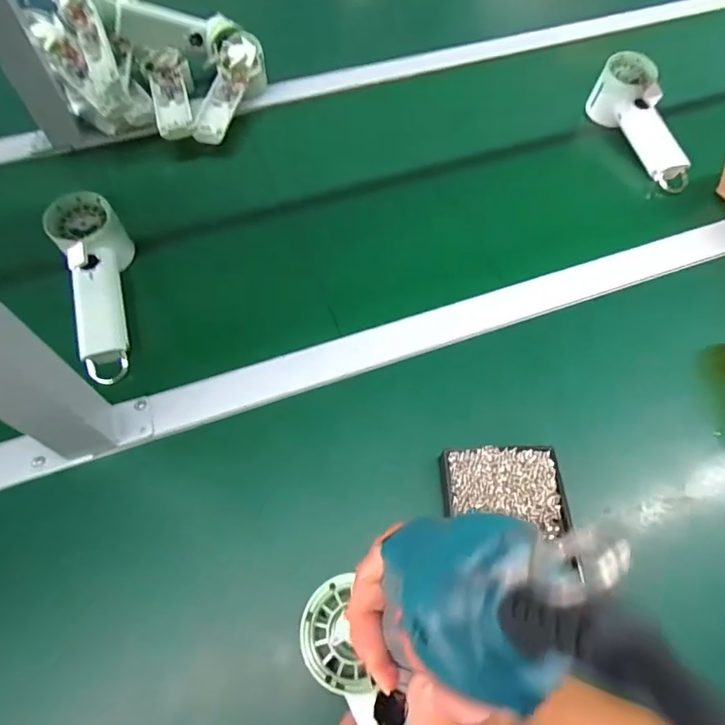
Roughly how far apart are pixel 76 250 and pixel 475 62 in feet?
2.79

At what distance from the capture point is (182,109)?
1.952ft

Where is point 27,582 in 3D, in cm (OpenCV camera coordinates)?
(-26.5, 17.4, 37.4)

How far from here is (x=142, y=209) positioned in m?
0.70

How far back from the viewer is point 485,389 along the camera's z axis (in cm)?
46.2

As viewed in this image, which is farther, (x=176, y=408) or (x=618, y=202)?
(x=618, y=202)

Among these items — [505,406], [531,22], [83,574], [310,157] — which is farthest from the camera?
[531,22]

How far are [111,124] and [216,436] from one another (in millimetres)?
492

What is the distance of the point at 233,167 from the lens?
61.5cm

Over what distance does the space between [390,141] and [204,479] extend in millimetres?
641

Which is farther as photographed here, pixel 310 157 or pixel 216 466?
pixel 310 157

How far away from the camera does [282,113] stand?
2.191 ft

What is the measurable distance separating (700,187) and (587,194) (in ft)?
0.44

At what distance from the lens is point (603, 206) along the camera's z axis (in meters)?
0.64

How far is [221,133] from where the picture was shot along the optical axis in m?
0.58

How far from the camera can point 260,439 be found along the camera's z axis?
1.436ft

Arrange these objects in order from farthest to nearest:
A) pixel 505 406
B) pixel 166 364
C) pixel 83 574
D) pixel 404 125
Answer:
pixel 404 125 > pixel 166 364 > pixel 505 406 > pixel 83 574

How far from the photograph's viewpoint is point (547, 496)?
36.1 centimetres

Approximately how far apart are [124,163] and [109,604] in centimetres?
56.9

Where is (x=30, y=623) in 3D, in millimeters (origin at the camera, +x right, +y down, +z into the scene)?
(-262, 206, 374)

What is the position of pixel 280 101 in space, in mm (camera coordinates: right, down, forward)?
(-118, -376, 682)

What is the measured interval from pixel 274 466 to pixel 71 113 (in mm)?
496
